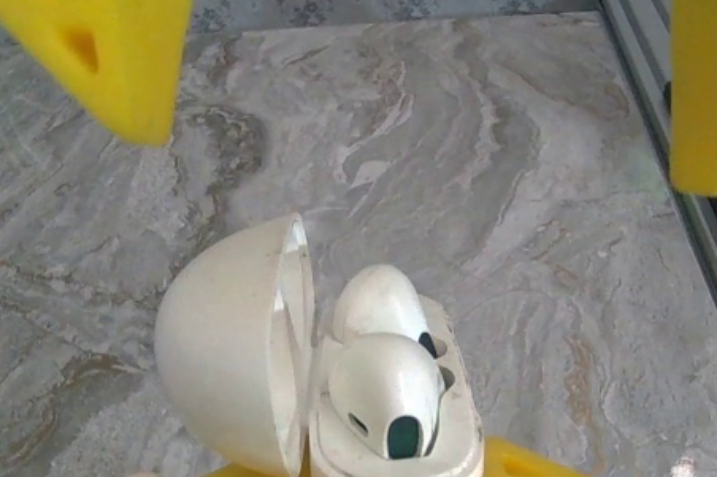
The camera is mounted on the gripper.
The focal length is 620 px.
If the lid and the tiny smooth white earbud @ <384, 381> swapped places, which one would move rightward in the picture, the tiny smooth white earbud @ <384, 381> or the lid? Answer: the lid
Which would survive longer if the image were gradually cropped from the left: the lid or the tiny smooth white earbud @ <384, 381>? Answer: the tiny smooth white earbud
